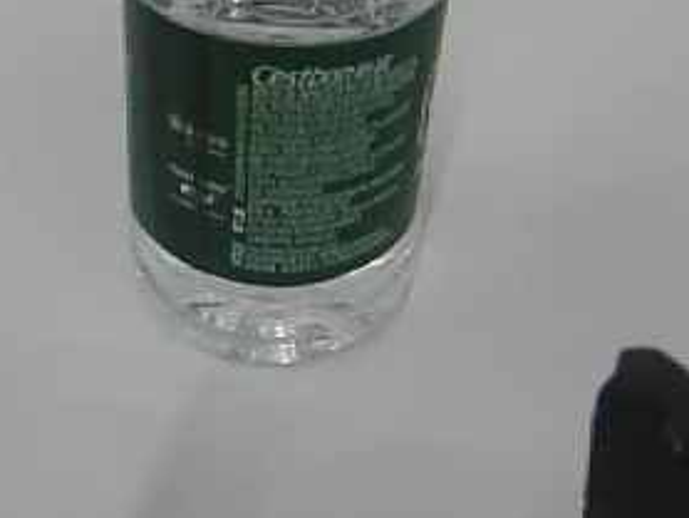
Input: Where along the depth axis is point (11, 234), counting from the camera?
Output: about 268 mm
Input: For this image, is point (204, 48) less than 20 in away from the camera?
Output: yes
